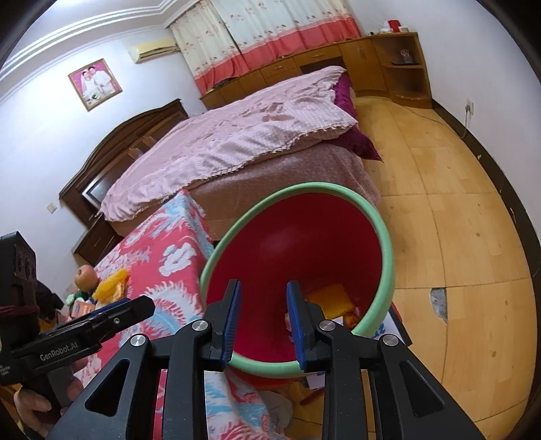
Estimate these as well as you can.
<question>Is the surface at x=149, y=378 nearer to the point the photo was taken from than the surface at x=104, y=324? Answer in JSON.</question>
<answer>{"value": true}</answer>
<question>Is the surface at x=309, y=296 nearer to the point the photo was taken from than the surface at x=164, y=207? Answer in JSON.</question>
<answer>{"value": true}</answer>
<question>Is the surface at x=303, y=331 nearer to the point the photo was taken from than the surface at x=208, y=136? Answer in JSON.</question>
<answer>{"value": true}</answer>
<question>Compute the depth of the surface at x=253, y=203 in camera coordinates. In cm, please. Answer in JSON.</question>
<answer>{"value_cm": 72.4}</answer>
<question>I need the actual distance from the surface at x=149, y=378 to the surface at x=164, y=207, not the on-screen one. In cm, please. Answer in JSON.</question>
<answer>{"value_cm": 49.5}</answer>
<question>Straight-line distance, the surface at x=303, y=331 to the surface at x=208, y=136? In cm, please. Answer in JSON.</question>
<answer>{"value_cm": 133.3}</answer>
